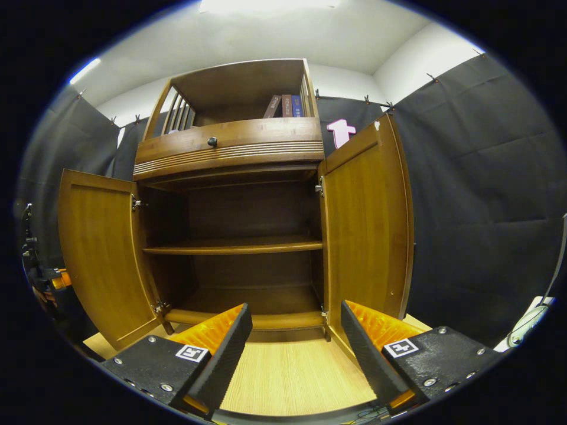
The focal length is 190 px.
<question>ok so the wooden shoe cabinet near (228, 154) and point (227, 285), which one is further away from the camera in this shot</question>
<answer>Point (227, 285).</answer>
<question>From this vantage point, how far off is point (162, 168), in meters? A rough figure will do.</question>
<answer>About 0.39 meters.</answer>
<question>Estimate the camera's range to point (217, 282). In meters, please. A rough figure will do.</question>
<answer>About 0.71 meters.</answer>
